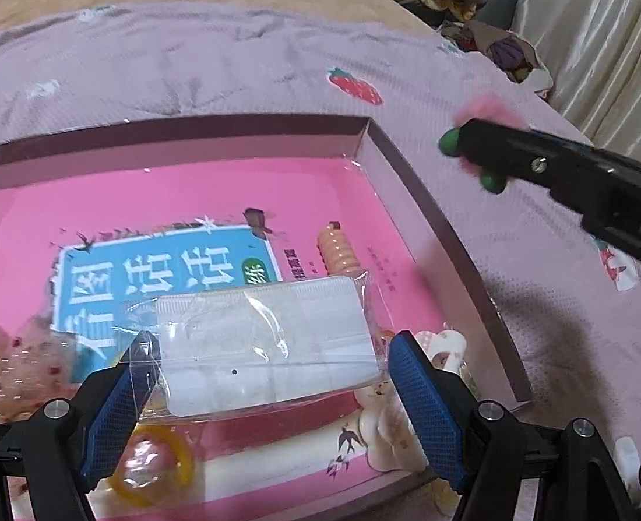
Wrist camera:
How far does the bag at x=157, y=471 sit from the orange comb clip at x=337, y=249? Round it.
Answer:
roughly 14 cm
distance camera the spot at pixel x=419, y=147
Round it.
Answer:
roughly 31 cm
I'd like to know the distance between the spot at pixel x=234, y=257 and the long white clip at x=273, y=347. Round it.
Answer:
roughly 10 cm
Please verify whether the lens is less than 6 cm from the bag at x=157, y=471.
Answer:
no
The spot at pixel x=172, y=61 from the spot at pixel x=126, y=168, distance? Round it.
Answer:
roughly 16 cm
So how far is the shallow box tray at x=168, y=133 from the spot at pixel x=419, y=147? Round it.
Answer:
roughly 21 cm
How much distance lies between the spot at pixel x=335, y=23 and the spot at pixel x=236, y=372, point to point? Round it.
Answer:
roughly 55 cm
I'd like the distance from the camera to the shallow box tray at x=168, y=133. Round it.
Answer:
roughly 21 cm
